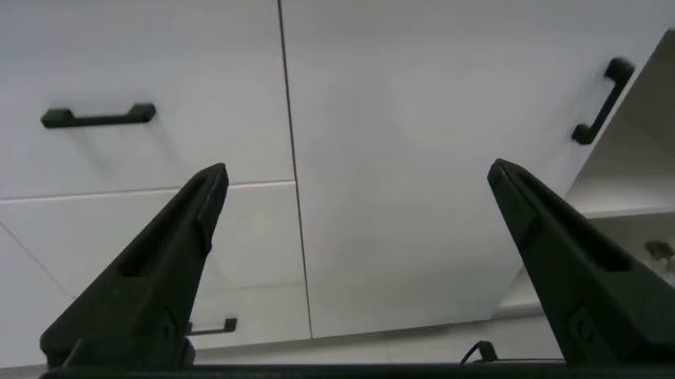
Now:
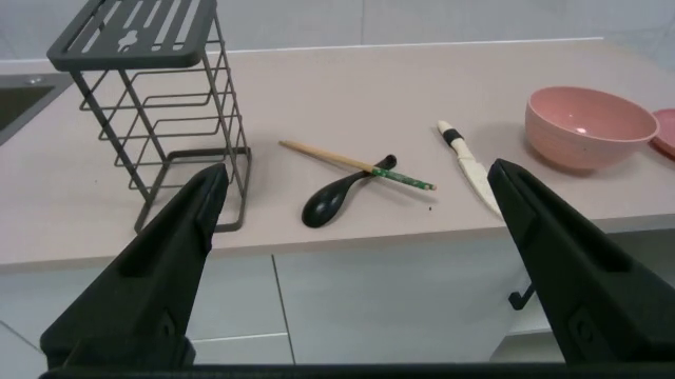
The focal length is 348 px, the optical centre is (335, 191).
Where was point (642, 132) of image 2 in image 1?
out of view
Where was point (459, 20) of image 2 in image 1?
out of view
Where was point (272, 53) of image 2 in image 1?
out of view
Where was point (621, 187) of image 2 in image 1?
out of view
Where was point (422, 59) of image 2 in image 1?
out of view
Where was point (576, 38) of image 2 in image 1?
out of view
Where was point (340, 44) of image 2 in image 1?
out of view
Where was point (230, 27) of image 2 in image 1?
out of view
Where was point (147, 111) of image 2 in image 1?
out of view
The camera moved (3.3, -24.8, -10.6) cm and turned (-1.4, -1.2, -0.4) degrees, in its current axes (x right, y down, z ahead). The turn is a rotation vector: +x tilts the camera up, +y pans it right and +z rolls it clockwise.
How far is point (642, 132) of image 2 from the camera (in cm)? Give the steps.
Match in image 1: out of view, so can't triangulate
Depth: about 43.8 cm
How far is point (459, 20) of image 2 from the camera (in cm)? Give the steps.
Match in image 1: out of view, so can't triangulate
Depth: about 83.1 cm
